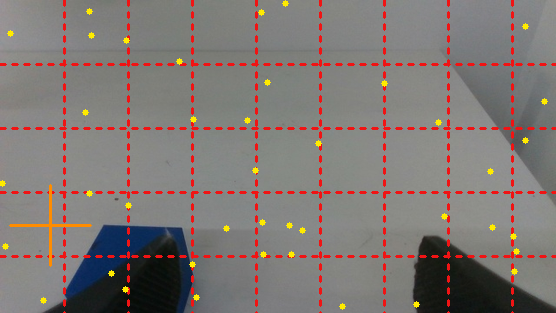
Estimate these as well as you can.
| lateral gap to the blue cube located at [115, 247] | Left by 10.7 cm |
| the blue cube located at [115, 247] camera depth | 24.2 cm |
